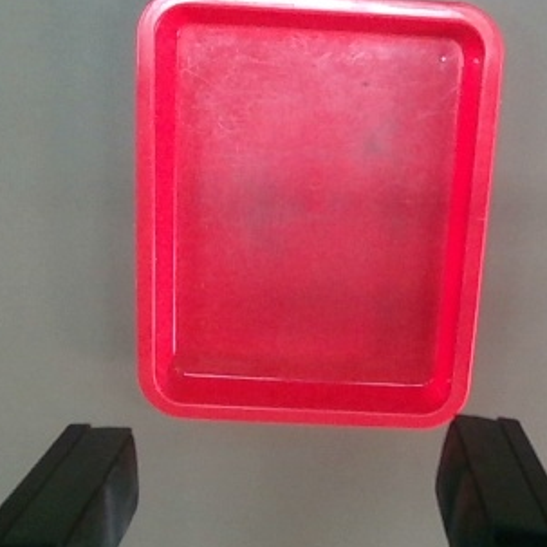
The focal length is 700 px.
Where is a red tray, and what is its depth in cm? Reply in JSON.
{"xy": [316, 129], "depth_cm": 54.4}
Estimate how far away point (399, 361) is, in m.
0.58
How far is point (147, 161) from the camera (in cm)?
52.1
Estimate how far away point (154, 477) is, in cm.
60.6
